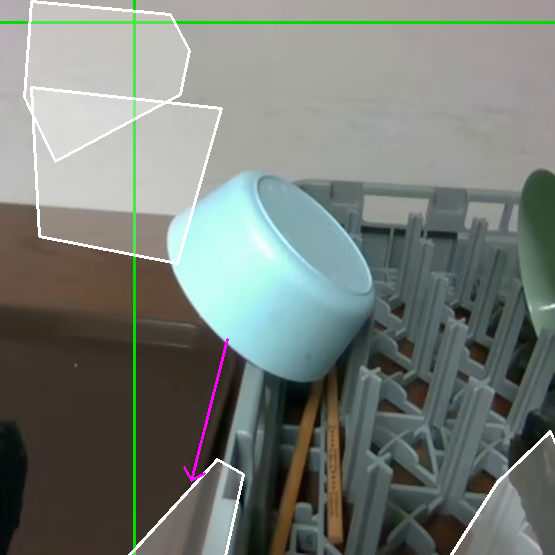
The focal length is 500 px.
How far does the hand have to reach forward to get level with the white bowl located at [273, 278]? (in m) 0.124 m
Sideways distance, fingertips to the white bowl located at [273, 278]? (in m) right 0.005 m
